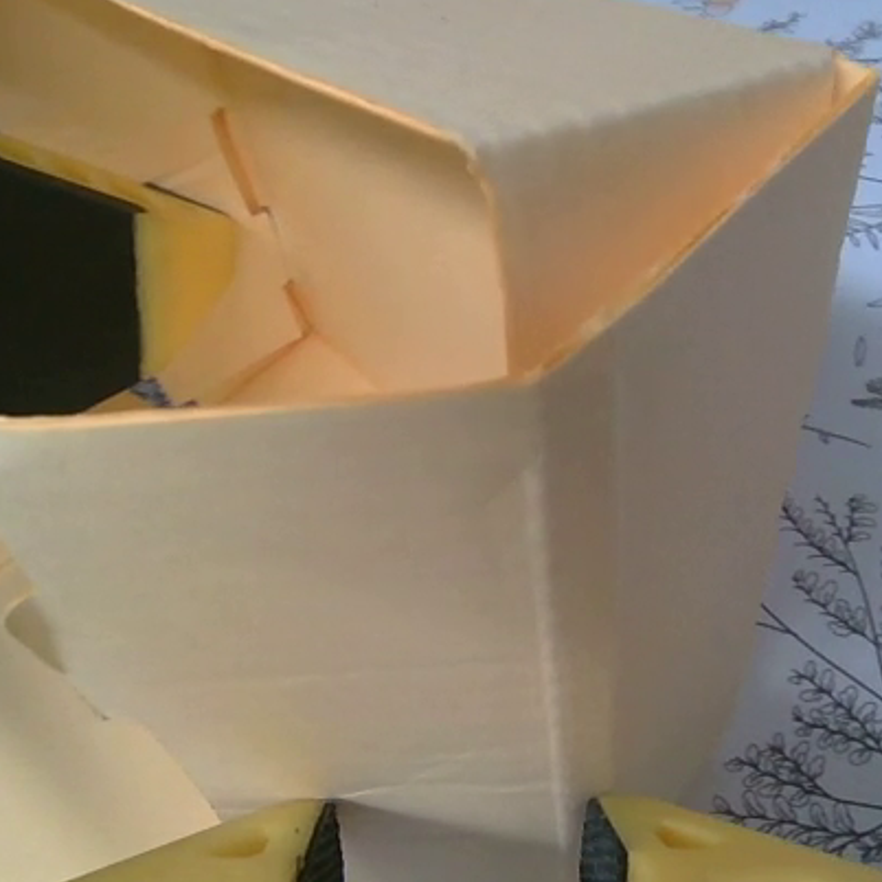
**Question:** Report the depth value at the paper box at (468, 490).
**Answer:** 64 mm

